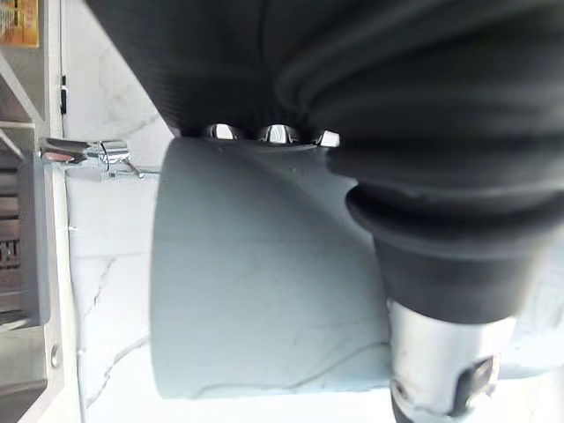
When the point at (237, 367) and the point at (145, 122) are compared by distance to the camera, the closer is the point at (237, 367).
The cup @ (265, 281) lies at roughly 76 mm from the camera.
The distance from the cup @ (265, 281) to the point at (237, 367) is 24 mm.
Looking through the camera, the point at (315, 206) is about 80 mm away.
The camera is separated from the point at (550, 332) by 88 mm.
